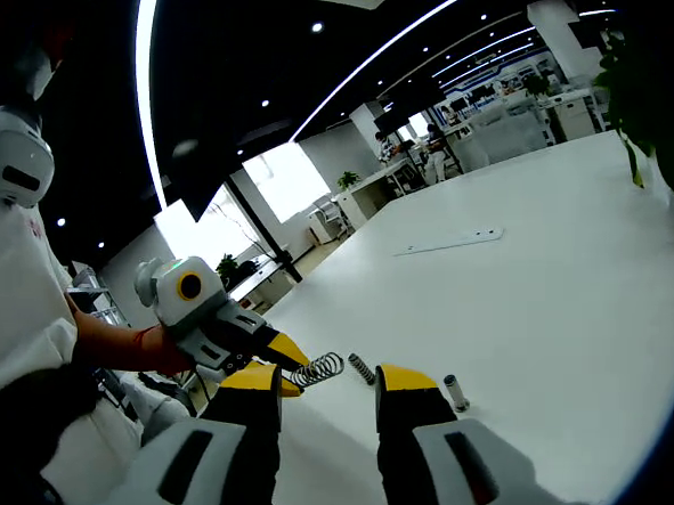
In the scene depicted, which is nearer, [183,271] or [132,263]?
[183,271]

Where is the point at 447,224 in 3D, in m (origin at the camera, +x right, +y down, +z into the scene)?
(0.302, -0.078, 0.608)

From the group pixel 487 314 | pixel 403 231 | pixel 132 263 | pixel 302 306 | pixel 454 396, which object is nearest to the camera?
pixel 454 396

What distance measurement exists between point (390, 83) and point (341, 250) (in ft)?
19.202

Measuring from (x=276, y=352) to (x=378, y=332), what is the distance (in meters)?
0.251

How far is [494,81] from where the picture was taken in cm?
447.5

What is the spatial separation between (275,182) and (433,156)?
3.368 m

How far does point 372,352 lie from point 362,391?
0.248 feet

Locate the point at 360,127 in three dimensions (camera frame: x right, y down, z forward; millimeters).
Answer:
(610, -3114, 5396)

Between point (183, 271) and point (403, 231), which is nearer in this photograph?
point (183, 271)

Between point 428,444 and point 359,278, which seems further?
point 359,278

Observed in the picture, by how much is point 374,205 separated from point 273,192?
7.616 ft

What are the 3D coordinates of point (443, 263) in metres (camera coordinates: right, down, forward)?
(0.216, 0.023, 0.459)

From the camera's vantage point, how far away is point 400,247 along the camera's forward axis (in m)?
0.659

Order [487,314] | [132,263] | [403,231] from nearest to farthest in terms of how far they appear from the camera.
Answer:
[487,314] < [403,231] < [132,263]

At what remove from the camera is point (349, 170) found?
5.891 metres

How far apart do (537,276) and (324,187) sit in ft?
18.687

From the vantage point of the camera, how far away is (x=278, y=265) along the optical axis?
1.026m

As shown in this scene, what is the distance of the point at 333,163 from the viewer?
5725 millimetres

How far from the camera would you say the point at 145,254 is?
351.8 cm

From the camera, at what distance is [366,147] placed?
6.105m

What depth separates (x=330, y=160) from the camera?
569.0cm

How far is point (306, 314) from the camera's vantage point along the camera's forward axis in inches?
25.02
